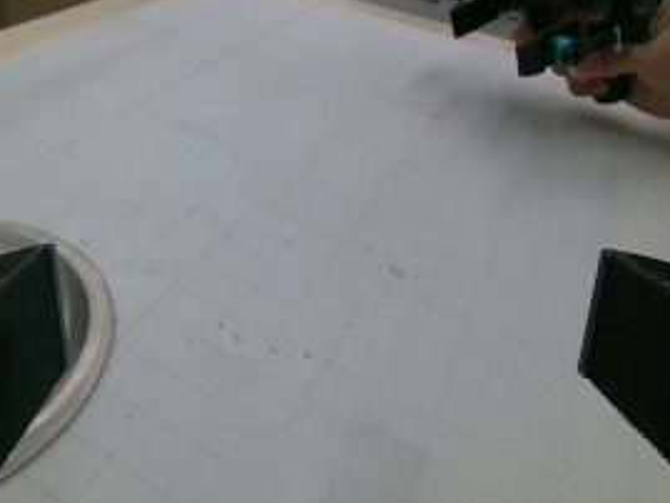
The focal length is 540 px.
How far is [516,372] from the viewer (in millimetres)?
239

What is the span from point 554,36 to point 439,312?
0.219 m

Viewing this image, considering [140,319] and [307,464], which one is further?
[140,319]

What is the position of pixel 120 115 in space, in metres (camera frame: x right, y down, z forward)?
(-0.146, -0.093, 0.351)

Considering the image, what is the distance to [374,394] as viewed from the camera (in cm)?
21.5

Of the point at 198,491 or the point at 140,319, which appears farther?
the point at 140,319

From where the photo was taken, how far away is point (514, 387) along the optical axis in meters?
0.232

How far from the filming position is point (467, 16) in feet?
1.419

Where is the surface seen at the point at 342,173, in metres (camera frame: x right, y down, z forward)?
(0.004, -0.049, 0.340)

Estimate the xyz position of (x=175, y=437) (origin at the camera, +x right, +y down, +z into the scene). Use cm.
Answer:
(-5.5, 6.4, 18.3)

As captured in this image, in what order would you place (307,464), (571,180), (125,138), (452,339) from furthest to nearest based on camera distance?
(571,180), (125,138), (452,339), (307,464)

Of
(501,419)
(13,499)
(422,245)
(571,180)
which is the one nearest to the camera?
(13,499)

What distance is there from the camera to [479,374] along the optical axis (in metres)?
0.234

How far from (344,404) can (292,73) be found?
0.329 m

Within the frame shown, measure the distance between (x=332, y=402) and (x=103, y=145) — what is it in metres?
0.218

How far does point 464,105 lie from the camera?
46.1 cm

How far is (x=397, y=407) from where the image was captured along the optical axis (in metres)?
0.212

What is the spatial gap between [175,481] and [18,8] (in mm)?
1870

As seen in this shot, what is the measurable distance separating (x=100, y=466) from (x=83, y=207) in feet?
0.482

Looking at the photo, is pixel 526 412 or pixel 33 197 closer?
pixel 526 412

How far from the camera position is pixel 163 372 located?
202mm

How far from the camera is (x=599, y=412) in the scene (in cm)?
23.1

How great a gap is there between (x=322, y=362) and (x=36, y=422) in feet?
0.355
